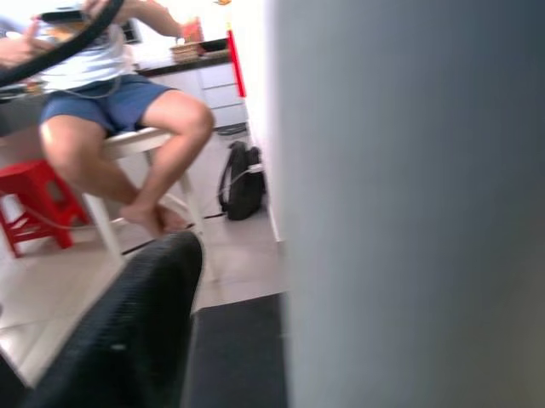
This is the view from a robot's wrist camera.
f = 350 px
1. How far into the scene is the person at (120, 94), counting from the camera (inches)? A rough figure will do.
Roughly 41 inches.
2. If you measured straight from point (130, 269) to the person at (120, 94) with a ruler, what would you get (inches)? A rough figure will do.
Roughly 44 inches.
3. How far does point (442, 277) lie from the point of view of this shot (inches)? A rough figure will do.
Roughly 2 inches.
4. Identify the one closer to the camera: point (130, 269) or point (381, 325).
Point (381, 325).
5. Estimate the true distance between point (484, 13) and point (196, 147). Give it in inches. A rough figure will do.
Roughly 42 inches.
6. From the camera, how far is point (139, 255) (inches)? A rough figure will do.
Roughly 3 inches.
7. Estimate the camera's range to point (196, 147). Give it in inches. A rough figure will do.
Roughly 42 inches.
